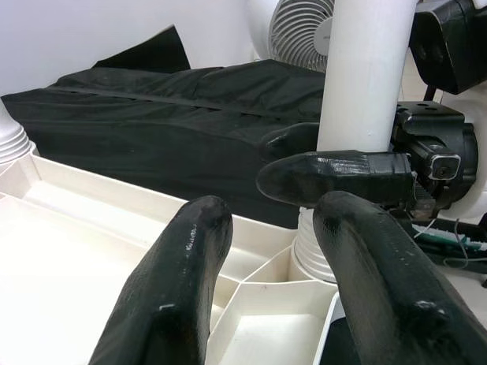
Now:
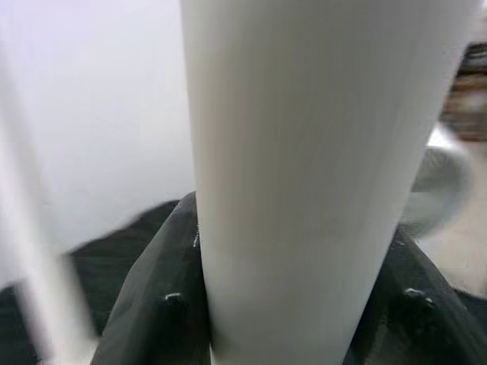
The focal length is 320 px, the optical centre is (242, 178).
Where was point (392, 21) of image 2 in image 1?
out of view
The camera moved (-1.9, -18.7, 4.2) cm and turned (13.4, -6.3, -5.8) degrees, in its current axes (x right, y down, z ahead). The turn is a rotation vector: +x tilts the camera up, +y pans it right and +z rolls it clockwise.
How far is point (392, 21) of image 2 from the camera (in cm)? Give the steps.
In image 1: out of view, so can't triangulate
Estimated depth ~ 4.5 cm
